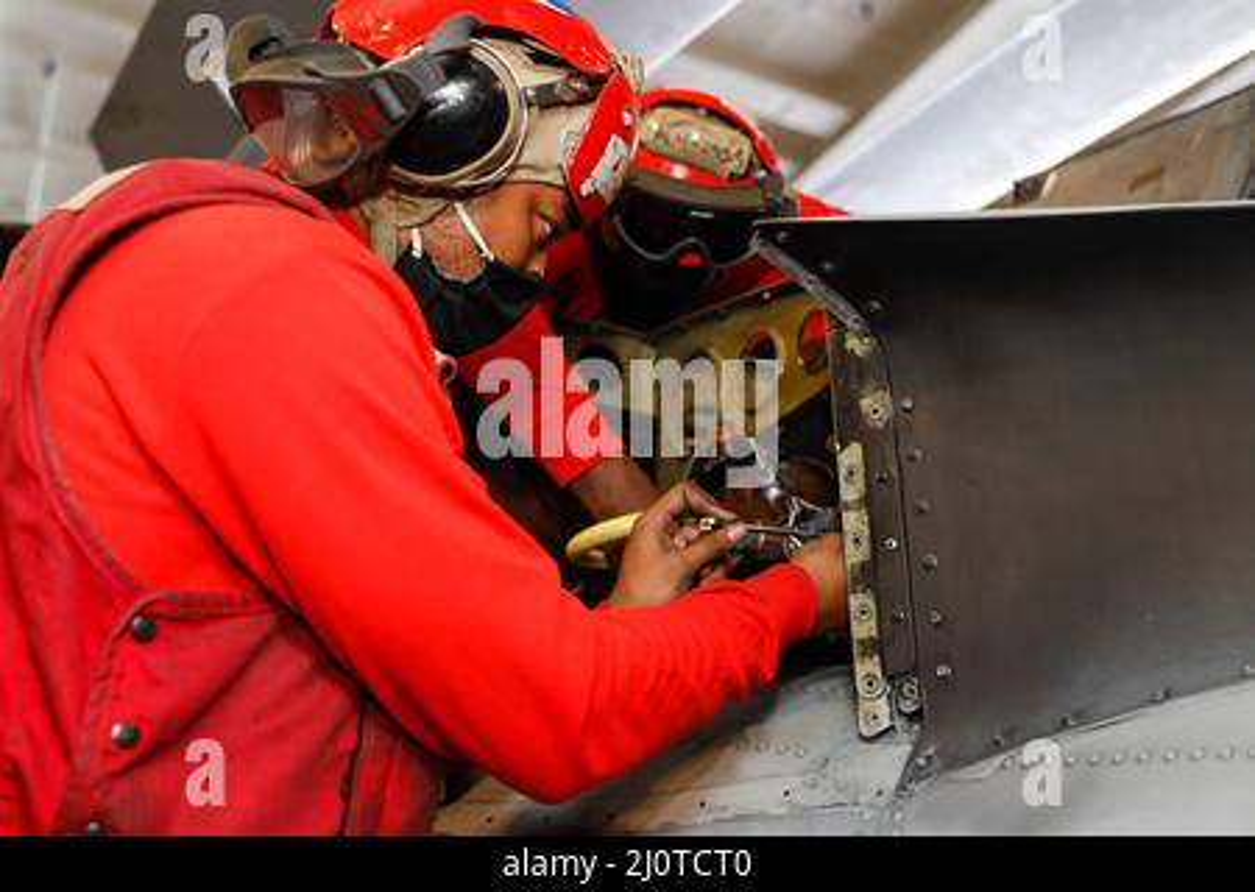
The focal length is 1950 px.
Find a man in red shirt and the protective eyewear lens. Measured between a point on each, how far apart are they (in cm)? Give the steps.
Man in red shirt: at (656, 257), depth ≈ 237.2 cm
Protective eyewear lens: at (684, 229), depth ≈ 235.8 cm
Offset across the image ≈ 4.6 cm
Depth offset = 237.2 - 235.8 = 1.4 cm
Distance = sqrt(offset across the image^2 + depth offset^2) = sqrt(4.6^2 + 1.4^2) = 4.8 cm
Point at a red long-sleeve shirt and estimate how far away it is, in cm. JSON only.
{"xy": [363, 503], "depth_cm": 152.5}
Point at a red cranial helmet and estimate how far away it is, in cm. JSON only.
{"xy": [695, 185], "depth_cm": 235.8}
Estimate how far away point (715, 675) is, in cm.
169.4
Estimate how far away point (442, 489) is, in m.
1.556
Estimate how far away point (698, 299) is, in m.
2.460
